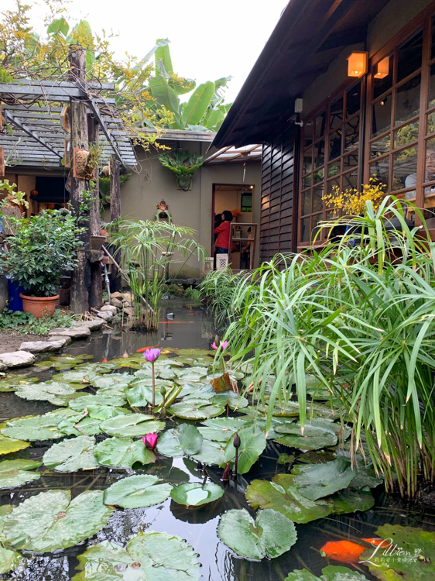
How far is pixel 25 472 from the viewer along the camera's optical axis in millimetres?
1312

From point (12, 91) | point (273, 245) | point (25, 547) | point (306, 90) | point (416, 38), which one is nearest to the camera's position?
point (25, 547)

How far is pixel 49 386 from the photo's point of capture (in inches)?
84.7

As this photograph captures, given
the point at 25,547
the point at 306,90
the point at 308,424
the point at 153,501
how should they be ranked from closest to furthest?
the point at 25,547 → the point at 153,501 → the point at 308,424 → the point at 306,90

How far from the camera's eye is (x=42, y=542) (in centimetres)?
97

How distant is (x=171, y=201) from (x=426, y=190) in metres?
6.96

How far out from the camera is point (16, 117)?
551 cm

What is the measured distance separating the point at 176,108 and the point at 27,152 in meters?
3.42

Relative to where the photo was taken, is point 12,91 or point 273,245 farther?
point 273,245

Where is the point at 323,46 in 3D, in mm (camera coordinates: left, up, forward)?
(-1007, 2310, 3688)

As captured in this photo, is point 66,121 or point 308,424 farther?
point 66,121

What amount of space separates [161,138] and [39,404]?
7.09 metres

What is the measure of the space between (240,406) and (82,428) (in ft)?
2.49

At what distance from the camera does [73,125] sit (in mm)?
4309

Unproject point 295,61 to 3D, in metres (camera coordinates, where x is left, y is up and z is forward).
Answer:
(-0.72, 2.12, 3.62)

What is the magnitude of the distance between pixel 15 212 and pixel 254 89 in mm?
3294

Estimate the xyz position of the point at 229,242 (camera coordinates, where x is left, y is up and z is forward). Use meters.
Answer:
(-0.22, 0.86, 7.08)

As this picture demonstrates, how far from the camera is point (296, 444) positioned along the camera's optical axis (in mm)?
1493

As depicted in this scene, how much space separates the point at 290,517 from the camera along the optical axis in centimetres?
109

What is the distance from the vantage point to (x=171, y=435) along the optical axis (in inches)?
61.2

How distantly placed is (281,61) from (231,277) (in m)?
2.28

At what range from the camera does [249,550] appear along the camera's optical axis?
0.97m

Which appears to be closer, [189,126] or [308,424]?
[308,424]
